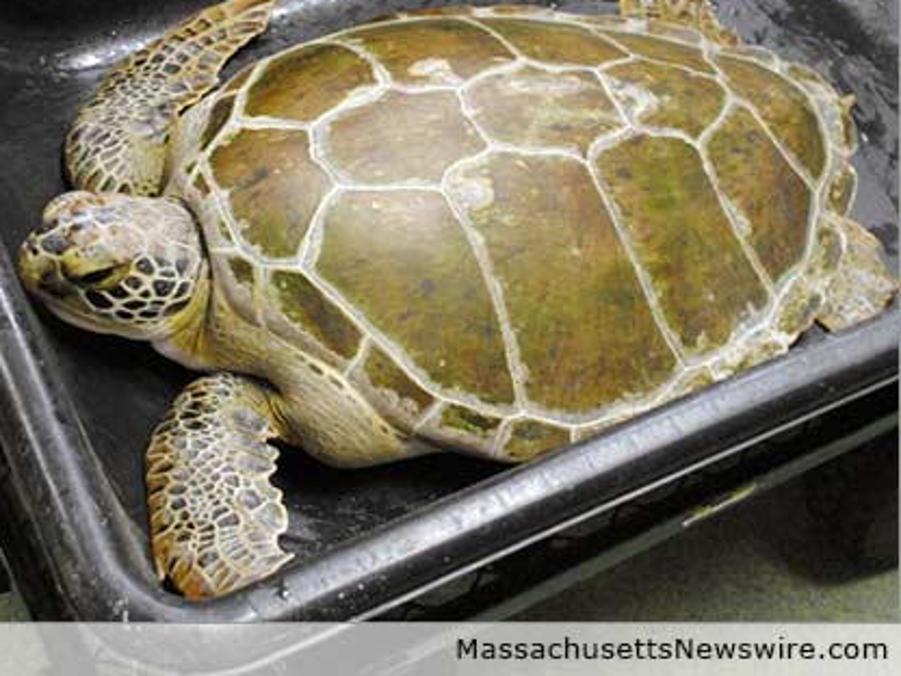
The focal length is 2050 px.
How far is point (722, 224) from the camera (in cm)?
176.1
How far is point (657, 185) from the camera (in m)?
1.735
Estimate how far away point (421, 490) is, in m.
1.768
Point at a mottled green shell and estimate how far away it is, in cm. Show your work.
Pixel: (518, 215)
Endpoints: (174, 183), (843, 209)
Size in the image = sqrt((843 - 174)^2 + (209 - 183)^2) = 670 px
Real size ≈ 56.0 cm
Distance = focal length * real size / size in the image = 2050 * 56.0 / 670 = 171.3 cm
